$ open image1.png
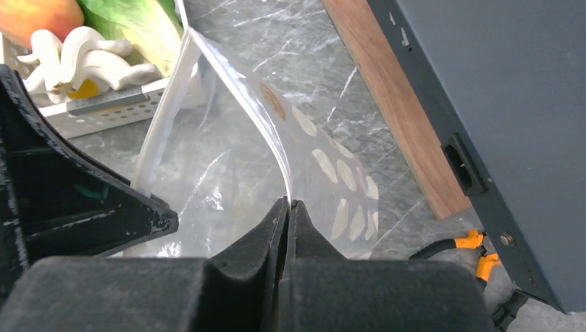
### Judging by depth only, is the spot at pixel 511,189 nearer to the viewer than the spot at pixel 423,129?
yep

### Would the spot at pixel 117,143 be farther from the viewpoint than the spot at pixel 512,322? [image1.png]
yep

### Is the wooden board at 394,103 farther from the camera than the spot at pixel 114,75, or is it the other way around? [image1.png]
the wooden board at 394,103

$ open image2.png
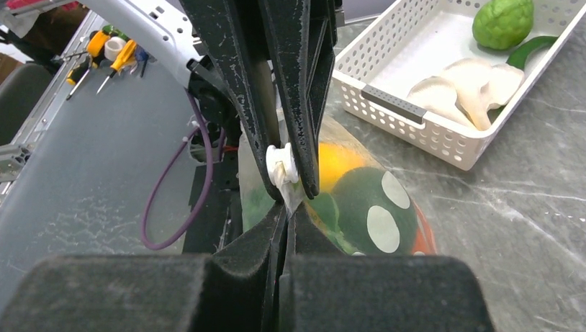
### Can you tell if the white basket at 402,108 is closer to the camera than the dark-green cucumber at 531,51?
yep

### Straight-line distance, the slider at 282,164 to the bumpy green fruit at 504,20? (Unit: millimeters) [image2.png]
around 439 millimetres

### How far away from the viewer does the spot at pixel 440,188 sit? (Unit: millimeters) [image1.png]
around 391 millimetres

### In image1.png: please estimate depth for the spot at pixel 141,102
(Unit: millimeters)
around 375 millimetres

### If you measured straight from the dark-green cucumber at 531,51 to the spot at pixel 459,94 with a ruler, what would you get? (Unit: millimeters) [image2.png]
around 152 millimetres

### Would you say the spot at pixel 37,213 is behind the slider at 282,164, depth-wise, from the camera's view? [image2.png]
yep

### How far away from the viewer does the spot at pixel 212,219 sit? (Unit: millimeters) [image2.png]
around 417 millimetres

